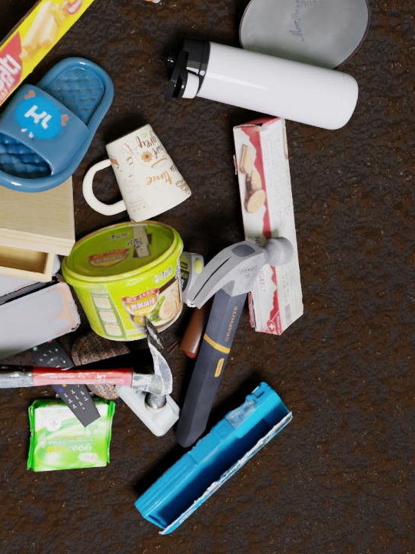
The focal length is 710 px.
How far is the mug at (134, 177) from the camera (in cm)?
85.5
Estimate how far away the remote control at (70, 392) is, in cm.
89.7
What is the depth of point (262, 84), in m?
0.803
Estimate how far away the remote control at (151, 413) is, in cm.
92.6
